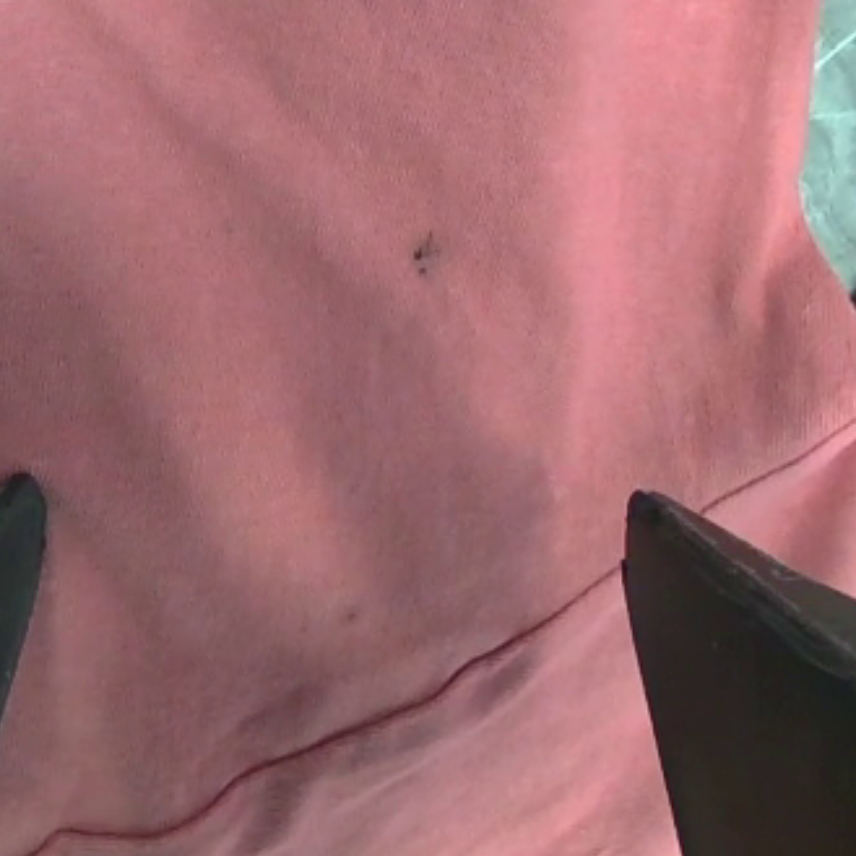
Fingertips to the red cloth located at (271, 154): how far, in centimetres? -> approximately 5.3 centimetres
